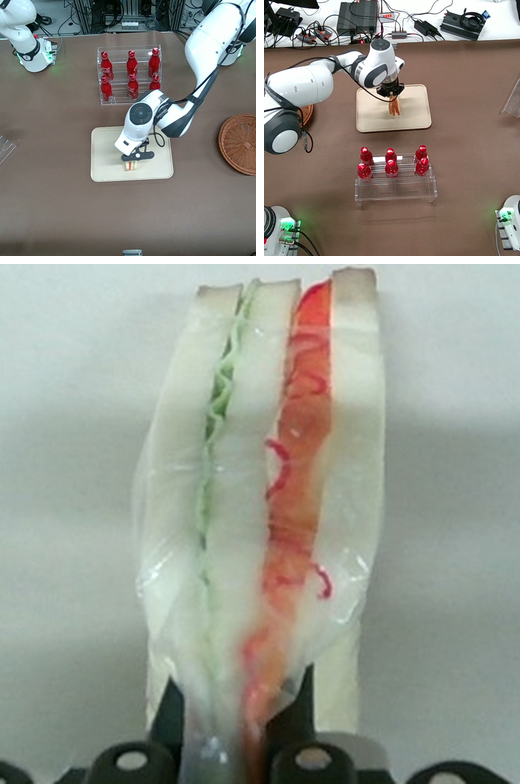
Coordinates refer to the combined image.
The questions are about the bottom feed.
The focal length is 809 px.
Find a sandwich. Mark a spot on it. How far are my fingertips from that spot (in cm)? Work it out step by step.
Where the fingertips would meet: pixel (247, 698), depth ≈ 16.3 cm
Sandwich: pixel (261, 514), depth ≈ 14.3 cm
Forward = object depth - fingertip depth = 14.3 - 16.3 = -2.0 cm
Right of the fingertips ≈ 0.4 cm
Down from the fingertips ≈ -3.9 cm
Total distance = sqrt(forward^2 + right^2 + down^2) = sqrt((-2.0)^2 + 0.4^2 + (-3.9)^2) = 4.4 cm
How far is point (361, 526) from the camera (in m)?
0.15
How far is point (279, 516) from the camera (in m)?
0.14
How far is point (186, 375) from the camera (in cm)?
16.9
